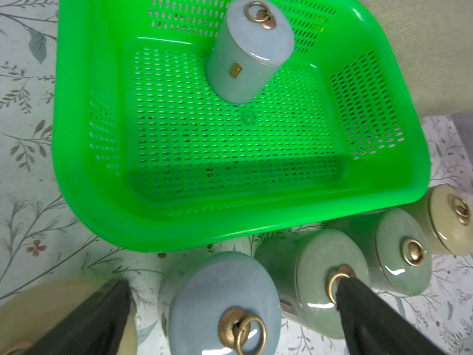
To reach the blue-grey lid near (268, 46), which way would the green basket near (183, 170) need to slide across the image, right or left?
right

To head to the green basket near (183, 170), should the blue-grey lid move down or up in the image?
down

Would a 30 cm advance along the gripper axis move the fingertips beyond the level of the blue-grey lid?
Yes.

